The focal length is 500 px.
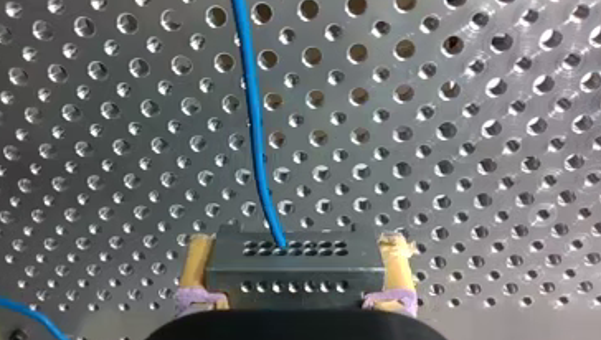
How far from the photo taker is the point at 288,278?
0.10 m

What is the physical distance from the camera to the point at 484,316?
0.966ft

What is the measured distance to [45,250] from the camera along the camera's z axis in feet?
0.95

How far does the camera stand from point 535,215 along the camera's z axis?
0.26m

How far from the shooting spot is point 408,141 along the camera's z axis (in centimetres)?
24.3

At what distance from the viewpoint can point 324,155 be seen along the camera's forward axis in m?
0.25

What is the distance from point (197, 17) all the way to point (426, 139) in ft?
0.40

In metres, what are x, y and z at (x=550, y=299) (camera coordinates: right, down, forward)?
(0.141, 0.073, 0.283)

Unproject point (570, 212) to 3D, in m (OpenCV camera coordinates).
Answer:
(0.136, 0.021, 0.253)

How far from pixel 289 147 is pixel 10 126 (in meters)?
0.14

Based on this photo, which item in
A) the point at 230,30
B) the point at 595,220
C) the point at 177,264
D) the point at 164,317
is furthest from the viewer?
the point at 164,317

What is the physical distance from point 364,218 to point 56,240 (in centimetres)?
17.6

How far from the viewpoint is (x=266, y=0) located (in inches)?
8.42

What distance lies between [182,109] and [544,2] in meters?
0.17

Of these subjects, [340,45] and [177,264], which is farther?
[177,264]

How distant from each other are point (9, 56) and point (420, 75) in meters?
0.19

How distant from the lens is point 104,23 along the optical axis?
0.731 ft

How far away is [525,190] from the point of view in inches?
9.90

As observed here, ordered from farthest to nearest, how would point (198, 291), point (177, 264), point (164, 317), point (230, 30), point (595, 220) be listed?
1. point (164, 317)
2. point (177, 264)
3. point (595, 220)
4. point (230, 30)
5. point (198, 291)

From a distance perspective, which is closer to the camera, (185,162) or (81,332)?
(185,162)

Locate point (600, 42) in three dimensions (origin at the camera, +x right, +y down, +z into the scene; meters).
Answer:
(0.127, -0.054, 0.216)

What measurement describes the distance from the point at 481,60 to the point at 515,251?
4.26 inches
